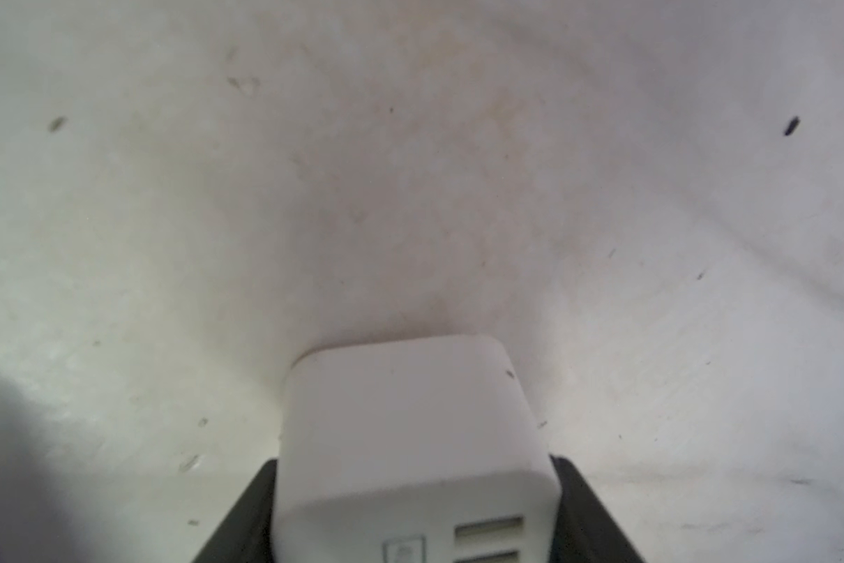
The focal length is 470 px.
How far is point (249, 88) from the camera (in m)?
0.074
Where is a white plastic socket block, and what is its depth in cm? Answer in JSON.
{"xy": [418, 489], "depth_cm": 7.3}
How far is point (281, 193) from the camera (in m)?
0.082
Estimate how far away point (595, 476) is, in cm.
16.7
